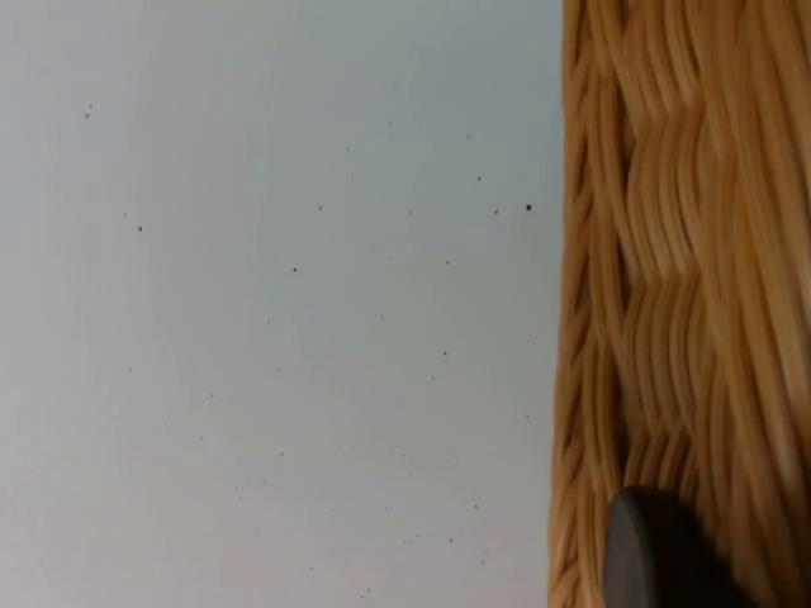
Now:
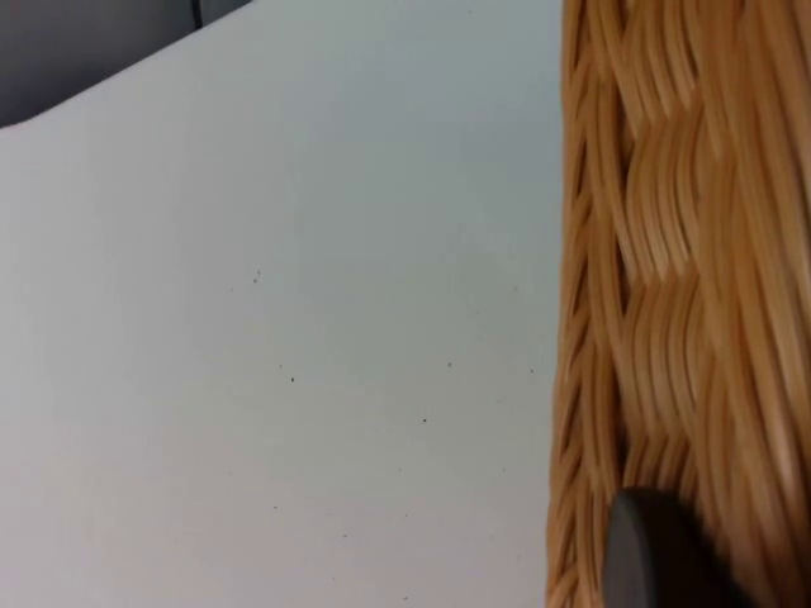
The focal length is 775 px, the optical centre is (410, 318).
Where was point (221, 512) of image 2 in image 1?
[72, 379]
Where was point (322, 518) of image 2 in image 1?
[189, 380]
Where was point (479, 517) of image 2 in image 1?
[360, 369]
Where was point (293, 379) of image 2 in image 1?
[144, 231]
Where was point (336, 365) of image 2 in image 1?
[193, 214]
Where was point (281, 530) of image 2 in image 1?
[144, 394]
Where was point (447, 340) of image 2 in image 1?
[319, 183]
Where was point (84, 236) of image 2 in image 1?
out of view
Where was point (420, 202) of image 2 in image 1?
[279, 25]
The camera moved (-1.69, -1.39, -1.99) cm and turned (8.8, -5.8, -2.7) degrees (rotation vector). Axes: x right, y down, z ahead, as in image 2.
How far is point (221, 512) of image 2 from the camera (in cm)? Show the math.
In image 1: (72, 379)
Lens distortion: small
Without the rotation = (72, 379) rotated by (-8.8, 5.8, 2.7) degrees = (150, 482)
Disparity in x = 150 - 221 = -71 px
Pixels from centre = 150 - 410 = -260 px
Depth = (focal length * move right - pixels from centre * move ahead) / disparity = (775 * (-1.69) - (-260) * (-1.99)) / (-71) = (-1309.75 - 517.4) / (-71) = -1827.15 / (-71) = 25.7 cm
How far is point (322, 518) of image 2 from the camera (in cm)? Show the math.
In image 1: (189, 380)
Lens distortion: small
Without the rotation = (189, 380) rotated by (-8.8, 5.8, 2.7) degrees = (262, 491)
Disparity in x = 262 - 322 = -60 px
Pixels from centre = 262 - 410 = -148 px
Depth = (focal length * move right - pixels from centre * move ahead) / disparity = (775 * (-1.69) - (-148) * (-1.99)) / (-60) = (-1309.75 - 294.52) / (-60) = -1604.27 / (-60) = 26.7 cm
